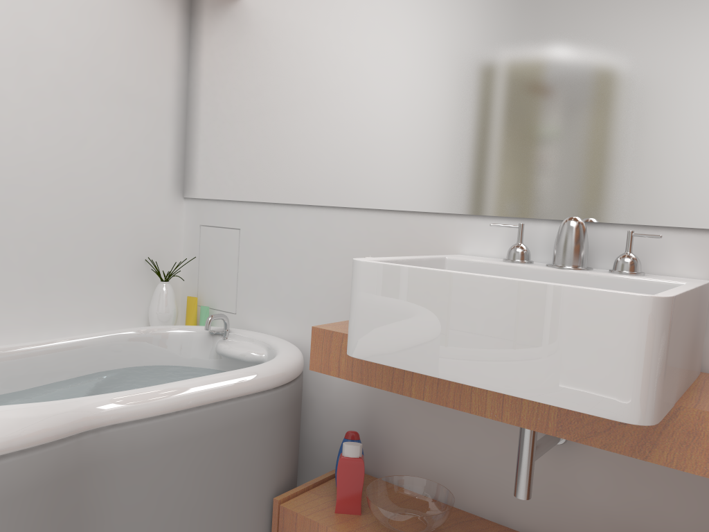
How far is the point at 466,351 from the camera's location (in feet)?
3.93

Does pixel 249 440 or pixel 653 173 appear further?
pixel 249 440

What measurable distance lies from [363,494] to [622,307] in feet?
3.75

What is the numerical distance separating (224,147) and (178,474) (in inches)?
51.3

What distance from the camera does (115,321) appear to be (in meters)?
2.36

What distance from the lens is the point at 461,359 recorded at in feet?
3.96

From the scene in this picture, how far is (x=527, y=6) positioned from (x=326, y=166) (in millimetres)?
795

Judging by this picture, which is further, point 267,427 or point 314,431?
point 314,431

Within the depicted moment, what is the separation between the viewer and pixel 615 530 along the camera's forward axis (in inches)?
61.8

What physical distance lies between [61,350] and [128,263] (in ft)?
1.71

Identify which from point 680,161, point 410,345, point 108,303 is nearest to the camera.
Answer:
point 410,345

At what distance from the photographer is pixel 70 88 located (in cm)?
213

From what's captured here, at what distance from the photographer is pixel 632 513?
154 centimetres

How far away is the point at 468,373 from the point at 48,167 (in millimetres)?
1644

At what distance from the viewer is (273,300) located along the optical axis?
2270 millimetres

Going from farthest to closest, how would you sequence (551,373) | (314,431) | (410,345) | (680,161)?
(314,431), (680,161), (410,345), (551,373)

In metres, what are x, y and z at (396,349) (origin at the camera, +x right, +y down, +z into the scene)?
(0.09, 0.18, 1.30)

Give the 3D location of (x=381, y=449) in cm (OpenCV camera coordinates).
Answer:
(9, 60, 200)

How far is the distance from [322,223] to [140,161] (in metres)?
0.80

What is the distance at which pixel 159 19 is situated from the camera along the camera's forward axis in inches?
93.5

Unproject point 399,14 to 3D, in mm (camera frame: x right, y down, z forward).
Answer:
(140, -777, 1895)

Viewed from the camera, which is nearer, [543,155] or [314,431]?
[543,155]

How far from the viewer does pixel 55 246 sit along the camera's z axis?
214 cm
